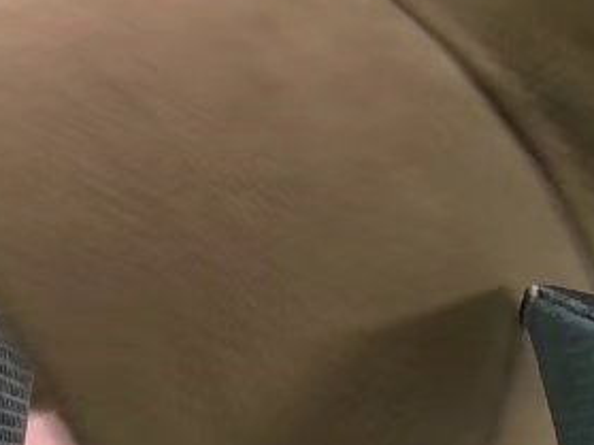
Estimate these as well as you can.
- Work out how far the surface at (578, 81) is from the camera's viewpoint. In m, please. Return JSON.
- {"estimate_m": 0.113}
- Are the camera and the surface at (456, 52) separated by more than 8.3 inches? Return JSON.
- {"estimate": false}
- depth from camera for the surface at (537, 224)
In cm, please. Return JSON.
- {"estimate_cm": 11.2}
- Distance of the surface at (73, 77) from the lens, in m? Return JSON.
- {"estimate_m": 0.093}
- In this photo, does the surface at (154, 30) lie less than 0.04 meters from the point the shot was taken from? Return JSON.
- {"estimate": false}
